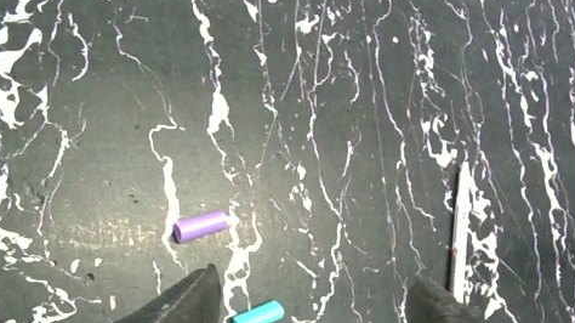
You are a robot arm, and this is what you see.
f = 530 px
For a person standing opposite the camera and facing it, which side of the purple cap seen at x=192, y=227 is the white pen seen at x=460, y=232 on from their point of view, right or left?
Left
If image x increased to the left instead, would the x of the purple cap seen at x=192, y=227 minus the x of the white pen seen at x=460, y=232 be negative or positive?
Positive
